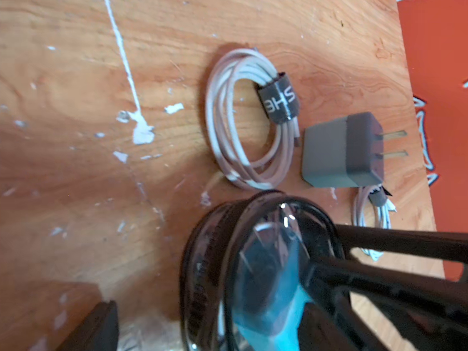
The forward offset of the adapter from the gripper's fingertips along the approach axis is 10.4 centimeters.
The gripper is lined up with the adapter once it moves 9.0 centimeters to the right and 1.4 centimeters up.
